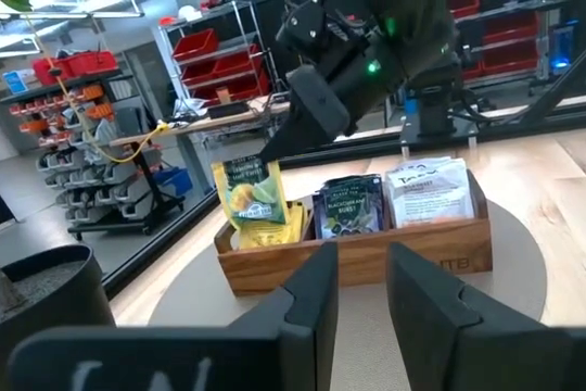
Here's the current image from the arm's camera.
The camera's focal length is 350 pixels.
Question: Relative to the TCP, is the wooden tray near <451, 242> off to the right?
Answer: yes

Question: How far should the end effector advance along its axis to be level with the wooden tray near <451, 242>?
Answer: 160 millimeters

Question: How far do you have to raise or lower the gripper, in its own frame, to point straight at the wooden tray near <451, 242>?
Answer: 75 millimeters down

